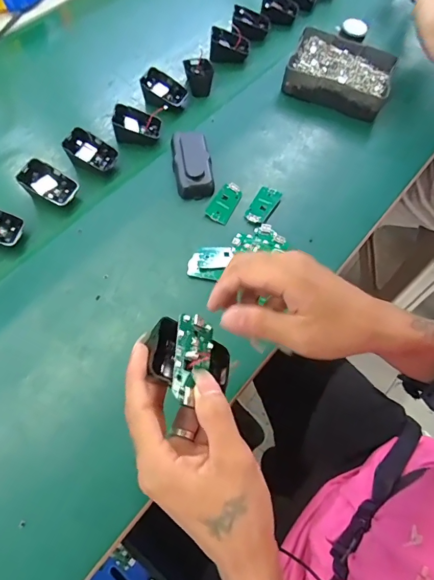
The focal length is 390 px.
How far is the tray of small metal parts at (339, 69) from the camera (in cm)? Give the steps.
Edges: (289, 59), (389, 92)
Actual span ≈ 17.0 cm
Apparent span = √((389 − 289)² + (92 − 59)²) = 105 px
Depth = focal length × actual span / apparent span = 390 × 17.0 / 105 = 63.1 cm
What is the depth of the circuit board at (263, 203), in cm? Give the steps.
Edges: (273, 189), (251, 224)
Actual span ≈ 5.6 cm
Apparent span = √((273 − 251)² + (224 − 189)²) = 41 px
Depth = focal length × actual span / apparent span = 390 × 5.6 / 41 = 53.3 cm
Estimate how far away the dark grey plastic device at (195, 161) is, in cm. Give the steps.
Edges: (187, 131), (197, 200)
Actual span ≈ 9.4 cm
Apparent span = √((197 − 187)² + (200 − 131)²) = 70 px
Depth = focal length × actual span / apparent span = 390 × 9.4 / 70 = 52.4 cm
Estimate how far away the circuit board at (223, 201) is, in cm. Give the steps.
Edges: (234, 183), (212, 221)
Actual span ≈ 5.9 cm
Apparent span = √((234 − 212)² + (221 − 183)²) = 44 px
Depth = focal length × actual span / apparent span = 390 × 5.9 / 44 = 52.3 cm
